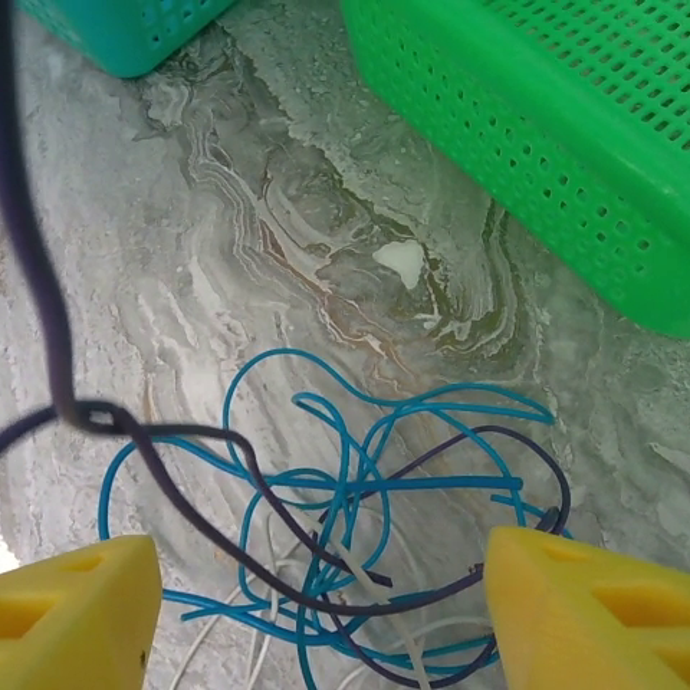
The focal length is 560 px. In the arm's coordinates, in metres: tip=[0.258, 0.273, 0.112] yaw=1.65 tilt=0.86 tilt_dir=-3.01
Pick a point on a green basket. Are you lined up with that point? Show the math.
Green basket: at (603, 144)
Spot straight below the gripper: (340, 576)
Error right in the picture ~ 0.063 m
Error up in the picture ~ 0.081 m
Picture right, in the arm's axes = (cos(yaw), sin(yaw)) = (cos(1.65), sin(1.65)) = (-0.079, 0.997)
Picture up, in the arm's axes = (-sin(yaw), cos(yaw)) = (-0.997, -0.079)
Move = error right * picture right + error up * picture up = 0.063 * (-0.079, 0.997) + 0.081 * (-0.997, -0.079) = (-0.086, 0.056) m
Goal = tip + move = (0.258, 0.273) + (-0.086, 0.056) = (0.172, 0.329) m
Distance to move = sqrt((-0.086)**2 + 0.056**2) = 0.103 m
Lined up (within 0.02 m)? 0.103 >= 0.02, so no
